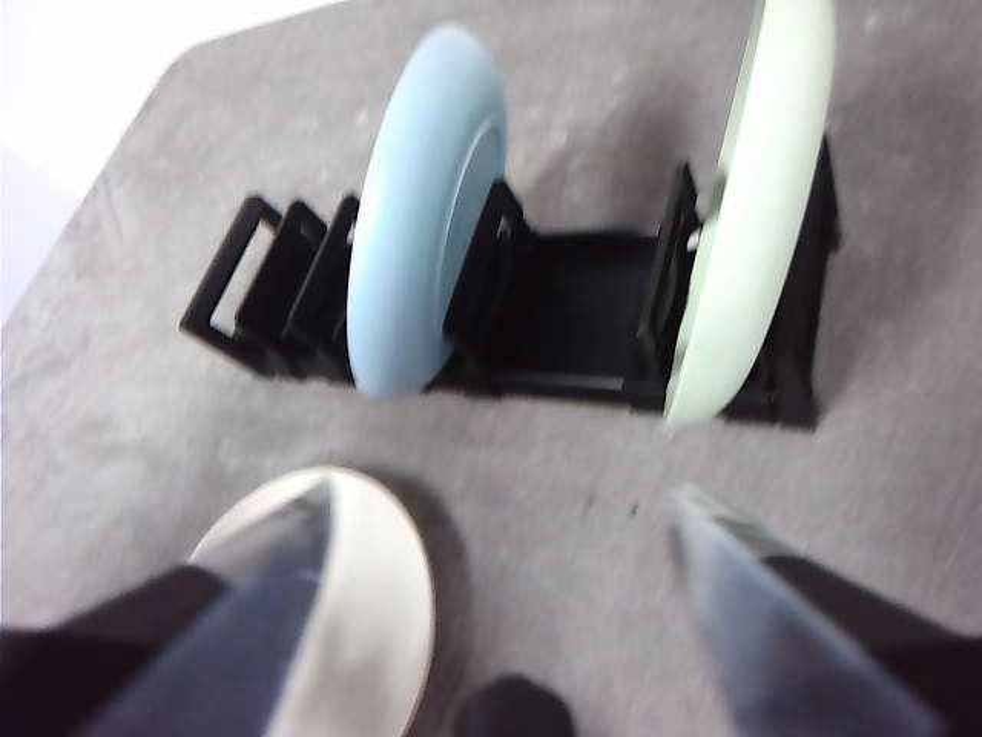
The green plate at <752, 201>: does the gripper go up or down in its camera picture to point straight at it?
In image space, the end effector points at the green plate at <752, 201> after moving up.
For alignment with the blue plate at <422, 215>, how should the TCP move across and up or down in its own frame? Give it in cm.
To center the blue plate at <422, 215> on the tool axis, the gripper moves 3 cm to the left and 3 cm up.
Along the approach vector, what's the offset from the TCP to the green plate at <752, 201>? Give it in cm.
To be level with the green plate at <752, 201>, the gripper must still advance 10 cm.
Looking down the gripper's axis, how far ahead of the tips is the blue plate at <422, 215>? Give it in cm.
The forward offset of the blue plate at <422, 215> from the gripper's fingertips along the tool axis is 18 cm.
Where is the green plate at <752, 201> left-right relative to the gripper fingers, and how far? Give it in cm.
Measured sideways from the fingers, the position of the green plate at <752, 201> is 8 cm to the right.
